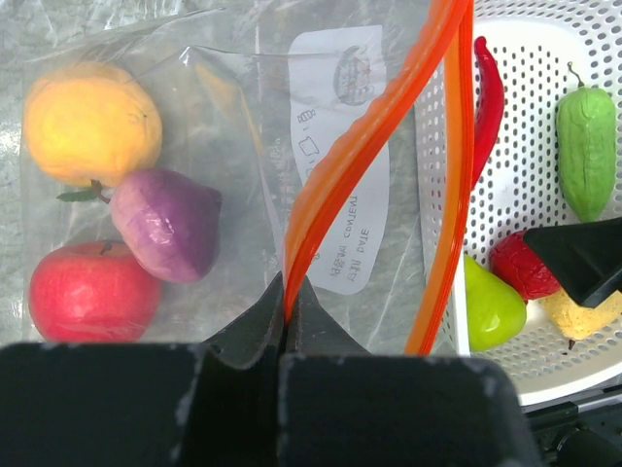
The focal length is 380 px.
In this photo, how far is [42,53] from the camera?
0.864 feet

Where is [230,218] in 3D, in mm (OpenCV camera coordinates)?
(-66, -15, 317)

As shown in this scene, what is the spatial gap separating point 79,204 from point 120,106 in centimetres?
9.7

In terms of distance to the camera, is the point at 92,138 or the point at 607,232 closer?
the point at 92,138

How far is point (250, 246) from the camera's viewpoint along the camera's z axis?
0.33 meters

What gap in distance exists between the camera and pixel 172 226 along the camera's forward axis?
21.8cm

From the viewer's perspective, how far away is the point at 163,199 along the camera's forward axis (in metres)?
0.22

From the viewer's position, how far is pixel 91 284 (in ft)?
0.76

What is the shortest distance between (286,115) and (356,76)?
7.1 centimetres

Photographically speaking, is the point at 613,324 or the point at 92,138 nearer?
the point at 92,138

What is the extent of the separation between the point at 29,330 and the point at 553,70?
0.53 meters

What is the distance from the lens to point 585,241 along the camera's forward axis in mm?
269

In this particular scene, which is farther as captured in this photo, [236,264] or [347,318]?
[347,318]

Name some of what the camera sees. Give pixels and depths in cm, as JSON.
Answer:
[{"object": "red apple", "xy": [92, 291], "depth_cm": 23.2}, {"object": "orange fruit", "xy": [92, 122], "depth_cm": 22.4}, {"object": "purple fruit", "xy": [166, 219], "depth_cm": 21.7}, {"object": "orange-red zipper", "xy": [360, 161], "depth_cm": 11.5}]

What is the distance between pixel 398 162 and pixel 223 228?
6.68 inches

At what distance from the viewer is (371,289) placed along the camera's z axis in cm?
36.4

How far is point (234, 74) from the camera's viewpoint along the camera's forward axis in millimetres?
301

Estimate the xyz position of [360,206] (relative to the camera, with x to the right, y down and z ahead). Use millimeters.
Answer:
(46, -27, 347)
